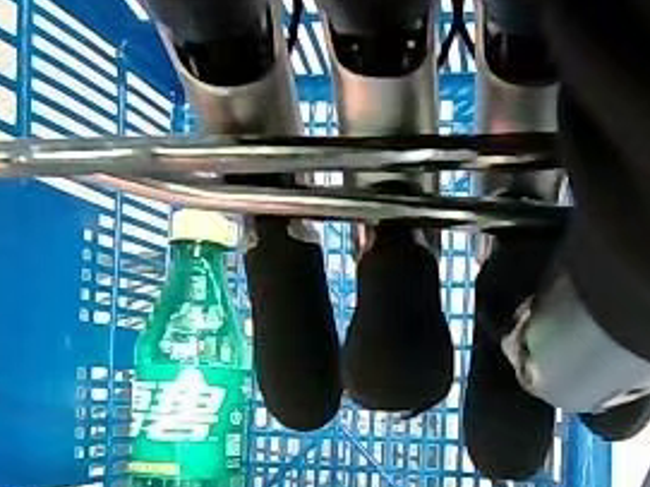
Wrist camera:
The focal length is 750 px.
What's the depth to the spot at (396, 238)? I need it in cm.
13.1 cm
I'd like the distance from the camera to the spot at (217, 207). I need it in cm.
12.5 cm
Quick one: depth of the spot at (260, 75)? I need it in cm.
12.0 cm
how far away is the spot at (420, 375) from the spot at (260, 75)
I need it in cm.
5.3 cm
For this image, determine the depth of the spot at (348, 207). I need it in cm.
12.0 cm
